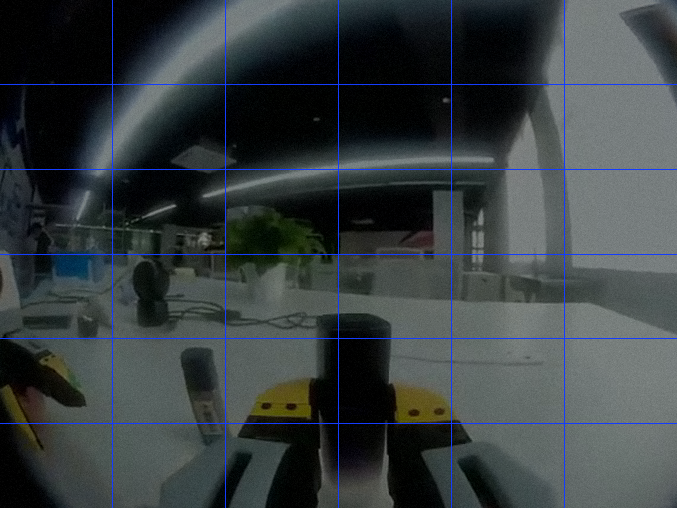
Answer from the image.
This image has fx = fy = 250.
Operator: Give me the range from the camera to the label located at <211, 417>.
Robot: 0.14 meters.
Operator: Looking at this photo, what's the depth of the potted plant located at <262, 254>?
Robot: 0.77 meters.
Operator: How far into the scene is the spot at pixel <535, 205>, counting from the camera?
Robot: 2.14 meters.
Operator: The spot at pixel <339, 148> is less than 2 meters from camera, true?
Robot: No.
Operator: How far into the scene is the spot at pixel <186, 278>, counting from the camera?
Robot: 1.24 meters.
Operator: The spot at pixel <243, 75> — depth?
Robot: 1.98 meters.
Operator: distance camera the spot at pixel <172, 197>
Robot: 4.64 meters.
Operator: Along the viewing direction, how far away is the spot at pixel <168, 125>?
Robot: 2.56 meters.
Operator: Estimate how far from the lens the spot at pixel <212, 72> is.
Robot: 1.86 meters.
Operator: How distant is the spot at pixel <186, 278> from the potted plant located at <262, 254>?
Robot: 0.80 meters.
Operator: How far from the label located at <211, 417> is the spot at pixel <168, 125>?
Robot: 3.84 meters.
